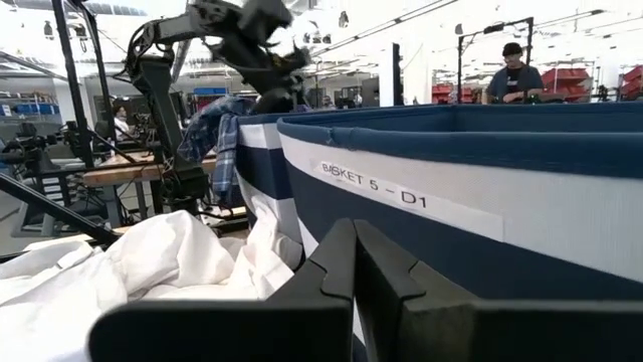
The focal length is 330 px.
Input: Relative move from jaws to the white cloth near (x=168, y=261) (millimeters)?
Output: 204 to the left / 187 down / 252 forward
